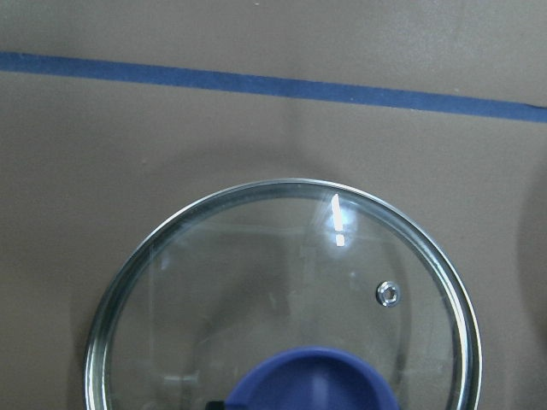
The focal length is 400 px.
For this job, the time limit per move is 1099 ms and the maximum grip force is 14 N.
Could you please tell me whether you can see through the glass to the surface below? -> Yes, you can.
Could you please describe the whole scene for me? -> A round, clear glass lid with a metal rim and a blue knob sits on a plain grey-brown surface. A strip of blue tape runs across the surface near the top of the view. The lid also has a small metal-ringed hole, and light is reflecting off the glass.
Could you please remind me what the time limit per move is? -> The time limit per move is 1099 ms.
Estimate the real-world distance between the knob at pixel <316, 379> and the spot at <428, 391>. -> Approx. 8.0 cm.
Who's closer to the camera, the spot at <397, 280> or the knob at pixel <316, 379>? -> The knob at pixel <316, 379>.
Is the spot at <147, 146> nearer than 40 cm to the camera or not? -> Yes.
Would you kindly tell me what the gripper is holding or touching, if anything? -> No gripper fingers are clearly visible, so I can't tell whether it is holding or touching anything.
